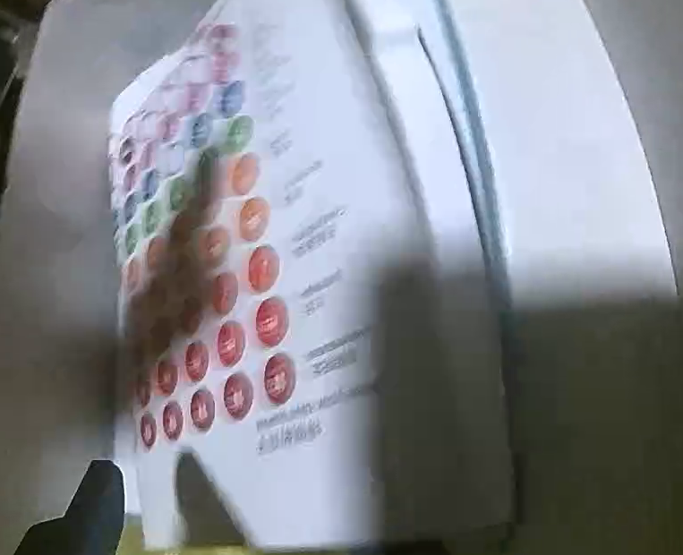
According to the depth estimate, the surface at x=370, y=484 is 109 mm from the camera.
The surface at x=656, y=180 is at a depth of 132 mm.
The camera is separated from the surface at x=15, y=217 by 163 mm.
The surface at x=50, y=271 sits 166 mm from the camera.
